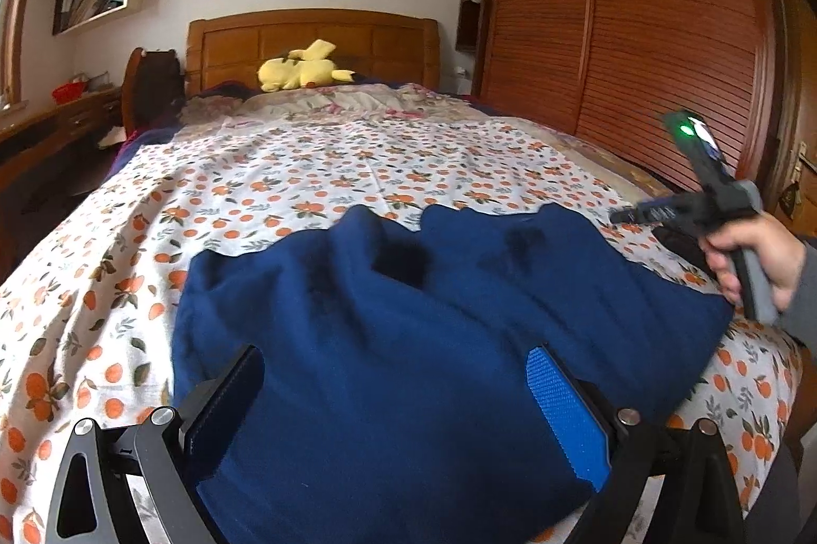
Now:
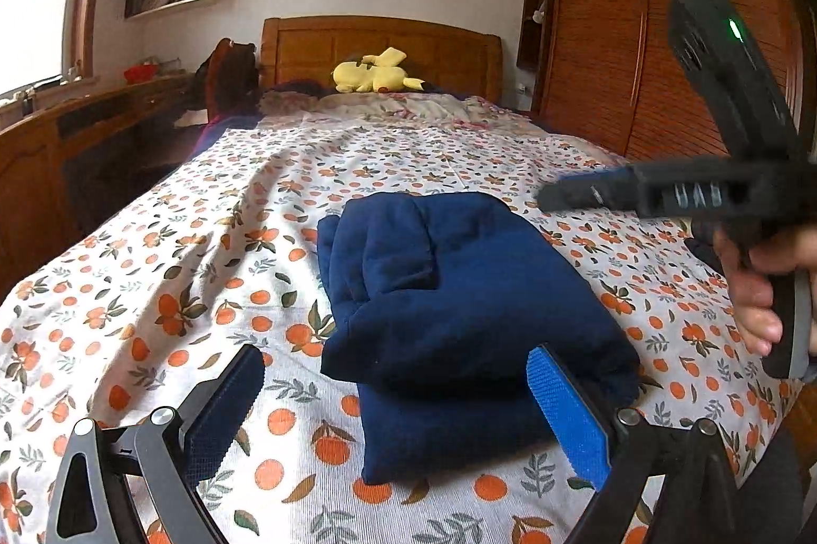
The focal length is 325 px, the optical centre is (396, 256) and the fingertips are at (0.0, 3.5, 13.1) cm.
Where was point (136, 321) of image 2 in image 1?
[8, 410]
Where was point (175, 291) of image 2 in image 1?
[41, 369]
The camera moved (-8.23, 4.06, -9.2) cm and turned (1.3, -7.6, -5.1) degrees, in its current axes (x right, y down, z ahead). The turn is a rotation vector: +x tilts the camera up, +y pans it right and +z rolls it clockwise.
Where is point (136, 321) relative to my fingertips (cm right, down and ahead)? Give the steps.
Same point in image 1: (8, 410)
Lens distortion: too large to triangulate
Estimated depth: about 21.1 cm
Right of the camera: about -22.5 cm
Down from the camera: about 5.6 cm
Offset = (right, down, depth) - fingertips = (-22.5, 5.6, 21.1) - (0.0, 3.5, 13.1) = (-22.5, 2.1, 8.0) cm
If I closed now, would that point be between the fingertips? no
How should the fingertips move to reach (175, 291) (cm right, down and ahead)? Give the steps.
Same point in image 1: (41, 369)
Lens distortion: too large to triangulate
Estimated depth: about 26.8 cm
Right of the camera: about -21.9 cm
Down from the camera: about 3.5 cm
Offset = (right, down, depth) - fingertips = (-21.9, 3.5, 26.8) - (0.0, 3.5, 13.1) = (-21.9, 0.0, 13.7) cm
If I closed now, would that point be between the fingertips? no
